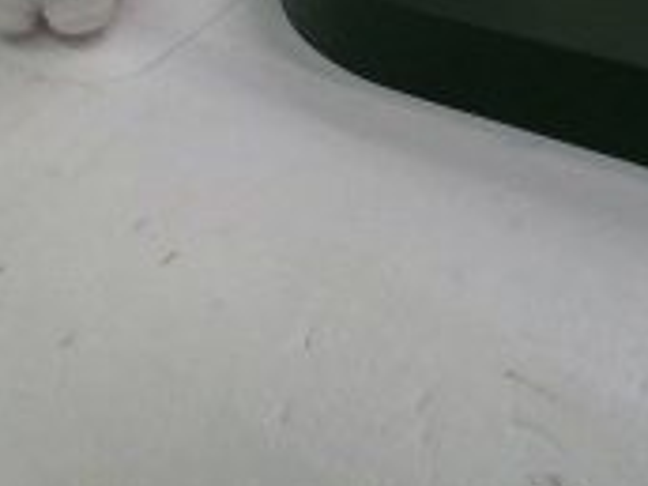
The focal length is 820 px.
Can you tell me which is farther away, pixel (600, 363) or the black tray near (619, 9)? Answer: black tray near (619, 9)
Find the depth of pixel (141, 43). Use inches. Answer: 10.5
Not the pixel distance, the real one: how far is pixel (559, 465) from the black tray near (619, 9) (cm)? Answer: 15.7
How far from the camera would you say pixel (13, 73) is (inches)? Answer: 10.1
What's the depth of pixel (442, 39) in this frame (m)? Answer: 0.222
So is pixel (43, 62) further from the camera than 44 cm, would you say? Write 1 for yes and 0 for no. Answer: 0
